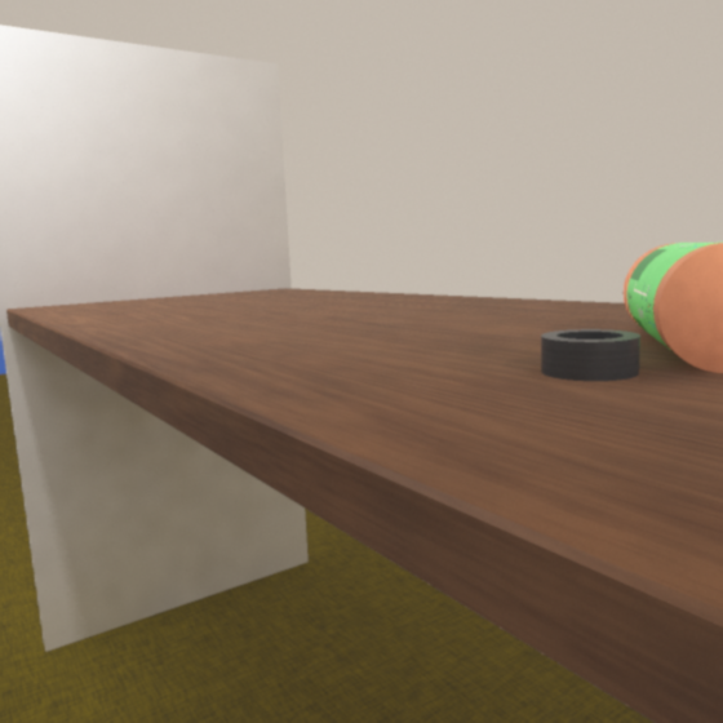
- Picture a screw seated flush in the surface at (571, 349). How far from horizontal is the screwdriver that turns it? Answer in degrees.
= 0
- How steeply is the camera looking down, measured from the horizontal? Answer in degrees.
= 10
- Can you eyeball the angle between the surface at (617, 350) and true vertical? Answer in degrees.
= 0
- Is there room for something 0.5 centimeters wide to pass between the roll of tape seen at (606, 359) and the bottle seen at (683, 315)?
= Yes.
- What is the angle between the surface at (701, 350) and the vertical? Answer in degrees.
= 0
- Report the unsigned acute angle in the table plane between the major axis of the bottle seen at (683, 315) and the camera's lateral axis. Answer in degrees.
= 75
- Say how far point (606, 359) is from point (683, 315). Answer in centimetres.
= 4.6
